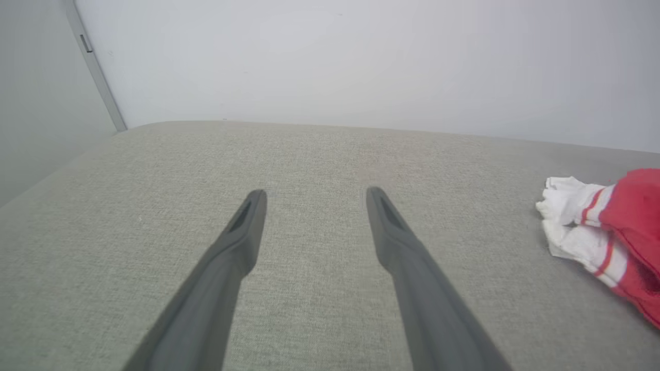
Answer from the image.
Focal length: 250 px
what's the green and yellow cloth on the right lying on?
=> it's red and white, on a grey surface
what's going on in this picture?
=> two grey gripper fingers reach out over a mostly bare grey surface, with a red and white cloth off to the right and pale walls behind.
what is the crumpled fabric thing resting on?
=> it's resting on the grey textured surface.
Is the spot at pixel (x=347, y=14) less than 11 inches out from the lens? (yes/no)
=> No
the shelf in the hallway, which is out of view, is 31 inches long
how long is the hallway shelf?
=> 31 inches
